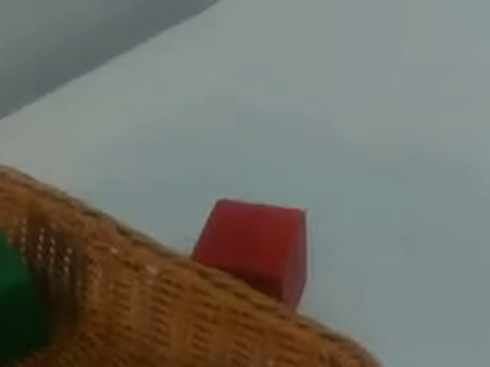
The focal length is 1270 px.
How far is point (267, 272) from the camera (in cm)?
63.0
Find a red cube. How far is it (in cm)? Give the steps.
Location: (253, 240)
Edge pixels: (211, 216), (304, 263)
Span in the image = sqrt((304 - 211)^2 + (263 - 216)^2) = 104 px
True span ≈ 5.4 cm
Depth = focal length * true span / span in the image = 1270 * 5.4 / 104 = 65.9 cm
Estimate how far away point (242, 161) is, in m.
0.773
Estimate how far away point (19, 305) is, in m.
0.639
